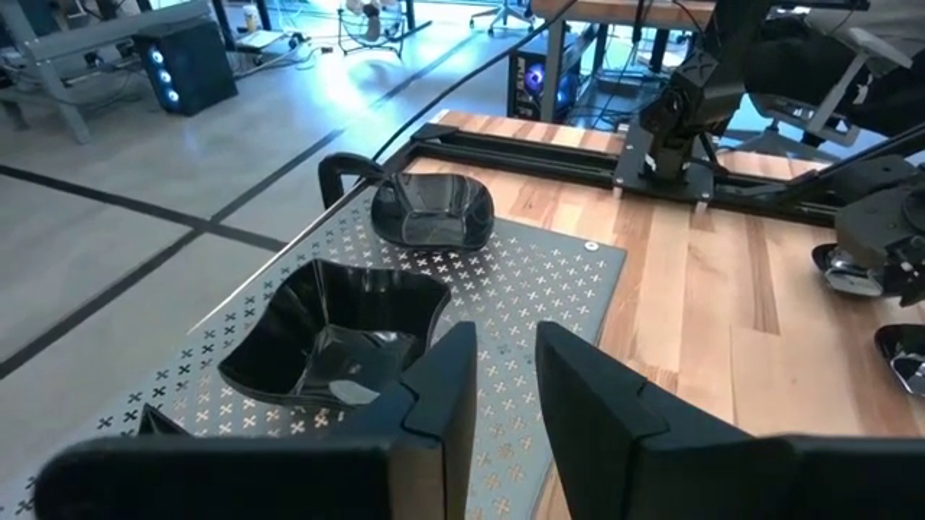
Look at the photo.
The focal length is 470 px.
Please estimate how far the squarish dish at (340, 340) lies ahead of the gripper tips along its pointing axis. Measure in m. 0.132 m.
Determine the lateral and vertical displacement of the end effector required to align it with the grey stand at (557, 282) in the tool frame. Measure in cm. Right 4.8 cm, down 5.8 cm.
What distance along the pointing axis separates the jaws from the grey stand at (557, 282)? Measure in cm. 18.2 cm.
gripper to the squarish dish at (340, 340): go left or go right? Left.
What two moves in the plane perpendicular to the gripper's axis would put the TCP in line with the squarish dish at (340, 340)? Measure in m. Left 0.080 m, down 0.072 m.
